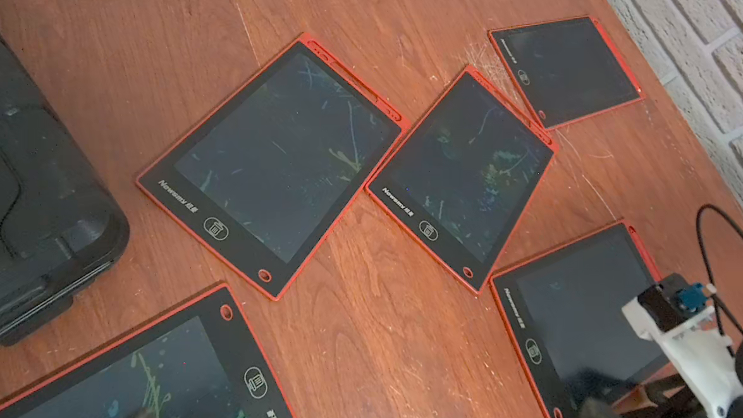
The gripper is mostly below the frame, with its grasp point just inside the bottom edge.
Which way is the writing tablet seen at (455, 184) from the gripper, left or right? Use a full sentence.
To center on the writing tablet seen at (455, 184), the arm must translate right.

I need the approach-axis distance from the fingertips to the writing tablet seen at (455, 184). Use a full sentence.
The approach depth from the fingertips to the writing tablet seen at (455, 184) is about 32.5 centimeters.

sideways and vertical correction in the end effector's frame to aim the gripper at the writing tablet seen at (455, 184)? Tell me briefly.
It's 8.4 centimeters right and 11.8 centimeters down.

